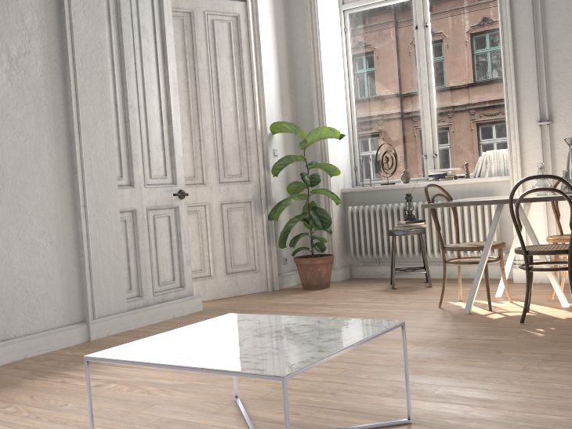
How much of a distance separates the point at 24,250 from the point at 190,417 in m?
2.07

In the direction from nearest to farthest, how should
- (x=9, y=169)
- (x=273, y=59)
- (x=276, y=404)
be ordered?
(x=276, y=404)
(x=9, y=169)
(x=273, y=59)

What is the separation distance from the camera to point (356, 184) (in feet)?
24.6

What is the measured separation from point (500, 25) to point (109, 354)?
16.1 feet

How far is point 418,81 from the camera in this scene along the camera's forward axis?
7071 millimetres

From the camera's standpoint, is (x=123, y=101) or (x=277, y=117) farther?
(x=277, y=117)

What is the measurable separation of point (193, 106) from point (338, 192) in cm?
182

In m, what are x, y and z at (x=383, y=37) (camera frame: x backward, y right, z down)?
(-7.24, 1.01, -1.84)

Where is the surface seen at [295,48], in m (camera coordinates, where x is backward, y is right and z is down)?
(-7.24, 0.09, -1.73)

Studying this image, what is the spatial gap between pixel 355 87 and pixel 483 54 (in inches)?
54.3

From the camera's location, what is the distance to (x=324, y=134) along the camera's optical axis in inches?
260

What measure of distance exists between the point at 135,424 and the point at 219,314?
2.67 meters

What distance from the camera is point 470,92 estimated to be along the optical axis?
6787 mm

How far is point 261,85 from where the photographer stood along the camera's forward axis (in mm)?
6736

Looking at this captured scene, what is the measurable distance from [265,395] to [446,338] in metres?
1.40

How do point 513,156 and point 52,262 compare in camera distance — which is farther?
point 513,156

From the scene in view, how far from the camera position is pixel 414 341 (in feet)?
13.5

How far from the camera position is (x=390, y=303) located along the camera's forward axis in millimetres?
5540

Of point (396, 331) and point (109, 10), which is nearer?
point (396, 331)

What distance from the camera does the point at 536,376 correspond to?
3.22 metres

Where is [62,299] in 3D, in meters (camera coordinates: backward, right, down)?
(-4.67, -1.52, 0.57)

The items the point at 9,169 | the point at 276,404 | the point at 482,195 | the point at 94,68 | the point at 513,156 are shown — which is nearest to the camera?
the point at 276,404

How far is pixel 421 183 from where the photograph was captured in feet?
22.3
